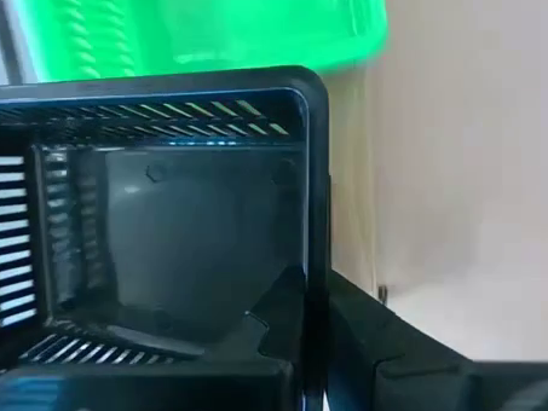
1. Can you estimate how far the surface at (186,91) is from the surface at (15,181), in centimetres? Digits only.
13.6
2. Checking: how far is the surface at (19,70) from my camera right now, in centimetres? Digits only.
33.8
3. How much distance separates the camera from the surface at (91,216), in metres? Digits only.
0.189
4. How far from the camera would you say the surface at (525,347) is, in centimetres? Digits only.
25.5
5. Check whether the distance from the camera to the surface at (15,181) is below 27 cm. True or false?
true
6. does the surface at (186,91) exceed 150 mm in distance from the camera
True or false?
false
